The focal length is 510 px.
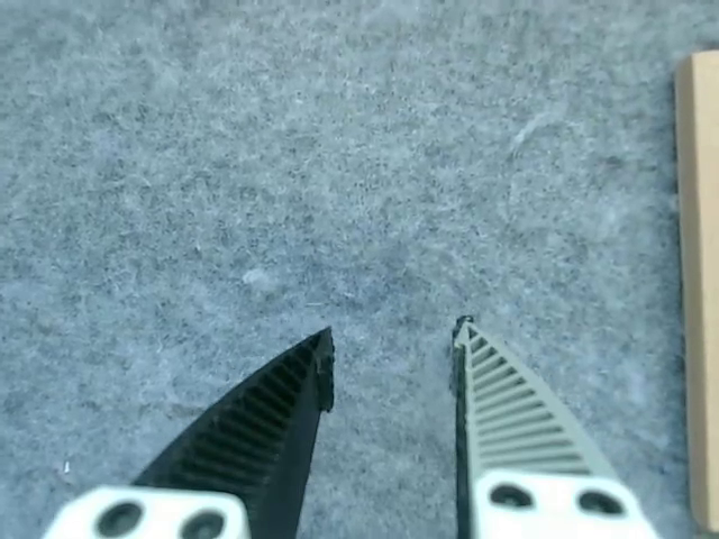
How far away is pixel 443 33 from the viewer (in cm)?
13.9

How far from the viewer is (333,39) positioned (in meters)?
0.14

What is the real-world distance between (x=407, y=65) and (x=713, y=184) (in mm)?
84

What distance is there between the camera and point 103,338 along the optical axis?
15.0 cm

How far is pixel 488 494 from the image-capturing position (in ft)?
0.24

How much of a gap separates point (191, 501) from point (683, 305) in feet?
0.41

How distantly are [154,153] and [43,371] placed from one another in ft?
0.24

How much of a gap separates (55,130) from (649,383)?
0.598ft

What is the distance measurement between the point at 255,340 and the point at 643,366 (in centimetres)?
10.5

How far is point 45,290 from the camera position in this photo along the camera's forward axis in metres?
0.15

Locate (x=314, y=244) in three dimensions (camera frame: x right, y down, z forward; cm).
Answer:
(-1.3, -0.7, 14.3)

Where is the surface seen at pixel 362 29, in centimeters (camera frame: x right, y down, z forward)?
(0.1, -6.7, 14.1)

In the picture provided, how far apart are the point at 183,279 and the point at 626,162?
0.412 feet

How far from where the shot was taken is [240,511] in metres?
0.07

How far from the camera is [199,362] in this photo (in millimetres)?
145

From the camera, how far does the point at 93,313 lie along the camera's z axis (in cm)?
15.0

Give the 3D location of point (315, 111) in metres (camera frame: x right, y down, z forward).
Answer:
(-0.012, -0.045, 0.142)

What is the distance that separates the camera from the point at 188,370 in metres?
0.15
